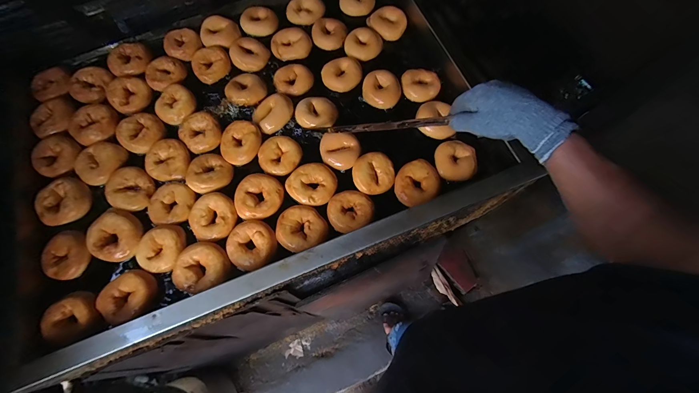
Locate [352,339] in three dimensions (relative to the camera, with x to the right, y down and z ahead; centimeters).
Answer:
(1.4, 58.7, 124.1)

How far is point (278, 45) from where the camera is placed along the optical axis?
831 millimetres

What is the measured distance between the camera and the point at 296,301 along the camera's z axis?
2.414 ft

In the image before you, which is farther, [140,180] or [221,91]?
[221,91]

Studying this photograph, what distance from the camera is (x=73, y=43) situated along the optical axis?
0.814 meters

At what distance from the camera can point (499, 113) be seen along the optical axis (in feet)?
1.288

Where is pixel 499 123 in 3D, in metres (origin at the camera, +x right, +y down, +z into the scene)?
(0.195, -0.096, 0.394)

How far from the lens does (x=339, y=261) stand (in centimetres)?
60.0

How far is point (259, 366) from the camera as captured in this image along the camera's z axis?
1206mm

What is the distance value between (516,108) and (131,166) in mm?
794

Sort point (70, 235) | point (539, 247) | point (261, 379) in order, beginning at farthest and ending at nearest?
point (261, 379)
point (539, 247)
point (70, 235)

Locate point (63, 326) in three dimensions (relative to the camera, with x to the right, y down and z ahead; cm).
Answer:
(-55.4, 25.1, 58.5)

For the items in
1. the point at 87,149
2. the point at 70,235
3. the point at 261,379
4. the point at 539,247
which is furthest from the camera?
the point at 261,379

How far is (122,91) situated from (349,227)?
679 mm

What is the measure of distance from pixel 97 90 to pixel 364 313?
1.151m

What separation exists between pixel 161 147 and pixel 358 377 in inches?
42.69

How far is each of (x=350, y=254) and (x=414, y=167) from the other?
25.4cm

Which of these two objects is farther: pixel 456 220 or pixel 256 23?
pixel 256 23

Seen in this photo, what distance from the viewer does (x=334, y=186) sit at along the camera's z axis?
690mm

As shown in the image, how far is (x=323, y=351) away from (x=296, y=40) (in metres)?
1.132

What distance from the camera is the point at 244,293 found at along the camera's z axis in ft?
1.860

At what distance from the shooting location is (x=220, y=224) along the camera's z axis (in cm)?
65.8

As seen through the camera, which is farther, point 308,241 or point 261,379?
point 261,379
